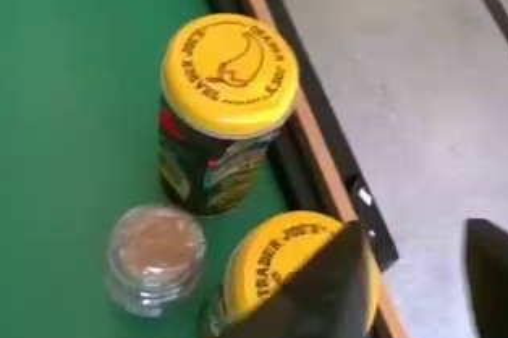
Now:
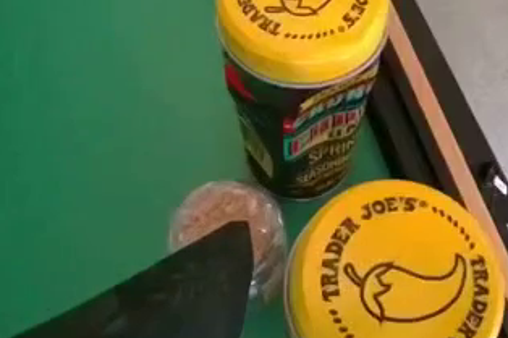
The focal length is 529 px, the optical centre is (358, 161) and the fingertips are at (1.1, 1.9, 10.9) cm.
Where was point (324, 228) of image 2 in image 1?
[257, 247]
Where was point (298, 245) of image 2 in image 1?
[235, 258]
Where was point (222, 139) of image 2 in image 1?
[135, 162]
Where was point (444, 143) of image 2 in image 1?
[326, 170]
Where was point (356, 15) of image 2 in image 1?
[275, 87]
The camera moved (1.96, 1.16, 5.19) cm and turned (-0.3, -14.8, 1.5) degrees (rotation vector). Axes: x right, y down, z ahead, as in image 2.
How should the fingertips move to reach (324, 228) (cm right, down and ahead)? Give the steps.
Match in image 1: (257, 247)
Lens distortion: small
Corrected for the turn = (257, 247) rotated by (0.3, 14.8, -1.5) degrees = (397, 244)
Parallax in x = 397 - 324 = 73 px
Pixels from centre = 397 - 358 = 39 px
Depth = (focal length * move right - pixels from centre * move ahead) / parallax = (529 * 1.96 - 39 * 5.19) / 73 = (1036.84 - 202.41) / 73 = 834.43 / 73 = 11.4 cm
Right of the camera = (x - centre x) * depth / focal length = (324 - 358) * 11.4 / 529 = -0.7 cm
Down from the camera = (y - centre y) * depth / focal length = (228 - 161) * 11.4 / 529 = 1.4 cm
From the fingertips = (right, down, depth) - fingertips = (-0.7, 1.4, 11.4) - (1.1, 1.9, 10.9) = (-1.8, -0.5, 0.5) cm
Would the fingertips close on that exact spot? maybe
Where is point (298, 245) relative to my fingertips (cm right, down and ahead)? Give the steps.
Match in image 1: (235, 258)
Lens distortion: small
Corrected for the turn = (235, 258) rotated by (0.3, 14.8, -1.5) degrees = (376, 254)
Parallax in x = 376 - 298 = 78 px
Pixels from centre = 376 - 358 = 18 px
Depth = (focal length * move right - pixels from centre * move ahead) / parallax = (529 * 1.96 - 18 * 5.19) / 78 = (1036.84 - 93.42) / 78 = 943.42 / 78 = 12.1 cm
Right of the camera = (x - centre x) * depth / focal length = (298 - 358) * 12.1 / 529 = -1.4 cm
Down from the camera = (y - centre y) * depth / focal length = (245 - 161) * 12.1 / 529 = 1.9 cm
From the fingertips = (right, down, depth) - fingertips = (-1.4, 1.9, 12.1) - (1.1, 1.9, 10.9) = (-2.5, 0.0, 1.2) cm
Would the fingertips close on that exact spot? maybe
